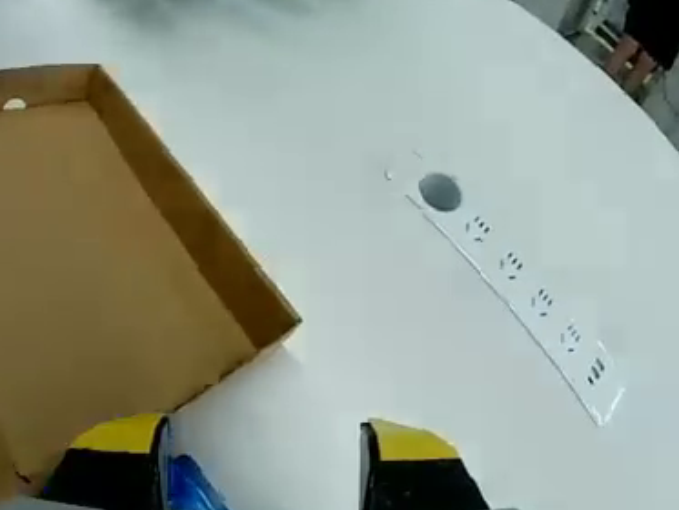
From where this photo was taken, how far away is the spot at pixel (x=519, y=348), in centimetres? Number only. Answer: 27
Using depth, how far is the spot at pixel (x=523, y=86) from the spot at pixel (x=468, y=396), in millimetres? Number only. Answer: 414
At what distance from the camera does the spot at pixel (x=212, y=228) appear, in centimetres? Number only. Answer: 23
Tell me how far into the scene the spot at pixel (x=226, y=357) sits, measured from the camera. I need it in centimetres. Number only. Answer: 21
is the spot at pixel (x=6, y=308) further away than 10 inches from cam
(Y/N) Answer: N
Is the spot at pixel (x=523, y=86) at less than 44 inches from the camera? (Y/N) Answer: Y
